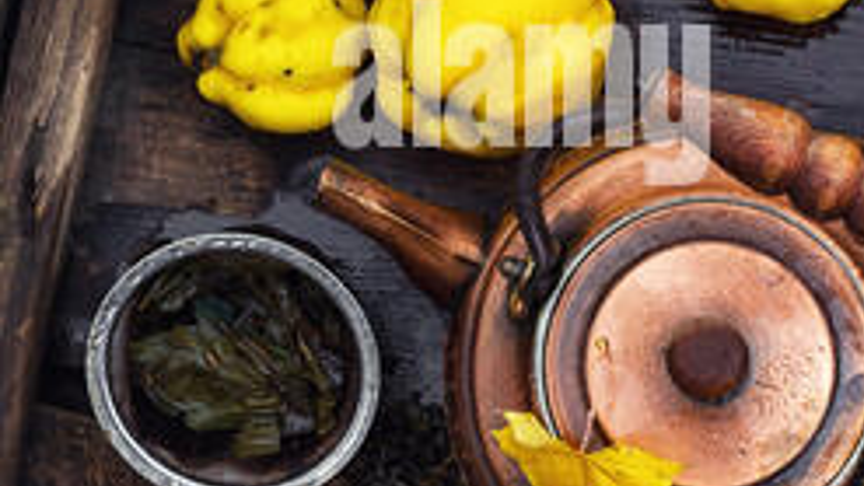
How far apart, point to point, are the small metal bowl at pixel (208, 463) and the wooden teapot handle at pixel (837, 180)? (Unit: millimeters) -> It comes to 229 mm.
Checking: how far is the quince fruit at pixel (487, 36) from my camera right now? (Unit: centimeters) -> That's 81.7 cm.
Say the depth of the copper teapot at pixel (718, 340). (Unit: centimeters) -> Close to 75.1 cm.
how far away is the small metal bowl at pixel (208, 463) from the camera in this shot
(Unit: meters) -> Depth: 0.821 m.
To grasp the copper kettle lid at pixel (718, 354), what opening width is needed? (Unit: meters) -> Something like 0.107 m.
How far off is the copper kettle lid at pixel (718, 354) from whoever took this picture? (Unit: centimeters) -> Close to 74.8 cm.
